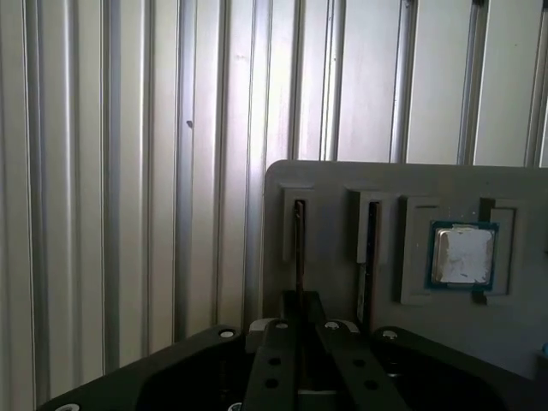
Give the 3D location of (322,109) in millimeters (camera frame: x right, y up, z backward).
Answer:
(26, 55, -184)

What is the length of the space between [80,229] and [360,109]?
0.169 m

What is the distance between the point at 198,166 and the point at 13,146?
3.95 inches

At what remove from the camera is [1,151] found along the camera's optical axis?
0.181 m

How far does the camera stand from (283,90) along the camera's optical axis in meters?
0.183

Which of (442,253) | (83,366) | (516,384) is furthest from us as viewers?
(83,366)

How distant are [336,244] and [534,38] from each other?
157 millimetres

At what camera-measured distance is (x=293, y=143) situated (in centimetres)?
18.6

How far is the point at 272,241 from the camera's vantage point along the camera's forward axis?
0.182 m

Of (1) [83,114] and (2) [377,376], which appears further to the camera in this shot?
(1) [83,114]

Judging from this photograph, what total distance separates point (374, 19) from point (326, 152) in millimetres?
76

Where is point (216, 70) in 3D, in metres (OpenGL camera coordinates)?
(-0.031, 0.075, -0.181)

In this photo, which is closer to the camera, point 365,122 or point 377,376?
point 377,376

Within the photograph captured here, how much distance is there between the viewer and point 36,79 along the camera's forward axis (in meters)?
0.179

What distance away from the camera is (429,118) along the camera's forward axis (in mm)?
186

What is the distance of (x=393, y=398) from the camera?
0.071 metres

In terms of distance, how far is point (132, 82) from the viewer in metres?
0.180

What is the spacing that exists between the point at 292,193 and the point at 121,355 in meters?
0.137

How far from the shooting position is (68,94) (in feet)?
0.590

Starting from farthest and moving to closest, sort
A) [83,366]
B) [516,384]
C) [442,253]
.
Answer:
1. [83,366]
2. [442,253]
3. [516,384]

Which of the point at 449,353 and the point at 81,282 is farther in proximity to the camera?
the point at 81,282

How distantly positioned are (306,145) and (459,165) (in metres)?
0.083

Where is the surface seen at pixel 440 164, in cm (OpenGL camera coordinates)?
(8.9, 2.4, -18.1)
